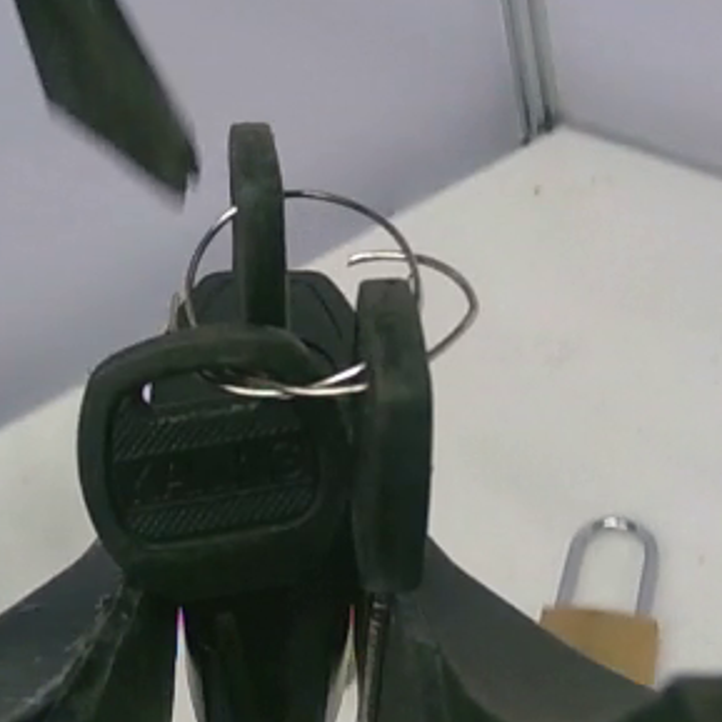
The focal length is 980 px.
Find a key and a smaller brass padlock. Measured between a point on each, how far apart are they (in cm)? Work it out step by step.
Key: pixel (216, 495), depth ≈ 9.8 cm
Smaller brass padlock: pixel (620, 640), depth ≈ 47.2 cm
Difference in the image plane ≈ 20.5 cm
Depth difference = 47.2 - 9.8 = 37.4 cm
Straight-line distance = √(difference in the image plane² + depth difference²) = √(20.5² + 37.4²) = 42.6 cm
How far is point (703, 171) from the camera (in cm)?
82.8
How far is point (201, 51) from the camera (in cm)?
82.8
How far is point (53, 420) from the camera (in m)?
0.80
